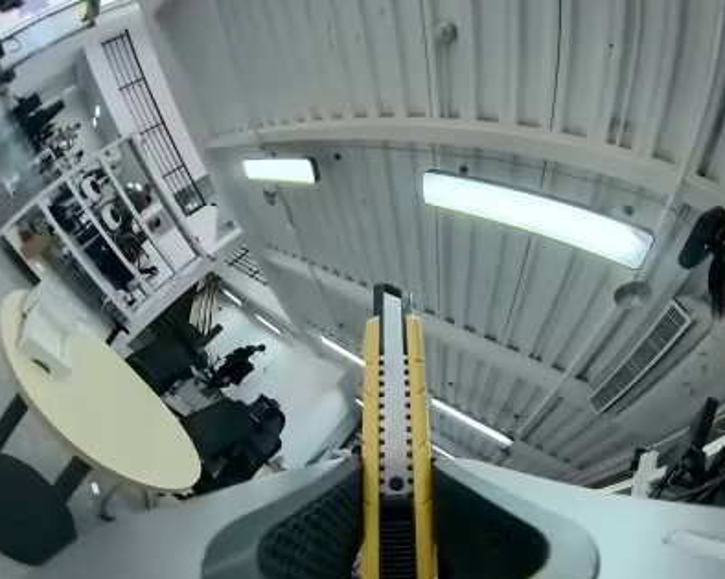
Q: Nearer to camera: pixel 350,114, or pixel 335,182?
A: pixel 350,114
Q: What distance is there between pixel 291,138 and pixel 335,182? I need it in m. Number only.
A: 0.57
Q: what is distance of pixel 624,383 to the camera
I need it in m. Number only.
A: 1.36
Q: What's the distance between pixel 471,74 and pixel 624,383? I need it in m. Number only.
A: 2.20
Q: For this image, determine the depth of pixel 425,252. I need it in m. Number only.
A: 2.43
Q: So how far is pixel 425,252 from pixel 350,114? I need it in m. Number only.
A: 1.29
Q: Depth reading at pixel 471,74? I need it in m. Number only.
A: 1.25
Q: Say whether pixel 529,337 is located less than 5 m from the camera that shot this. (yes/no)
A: Yes.
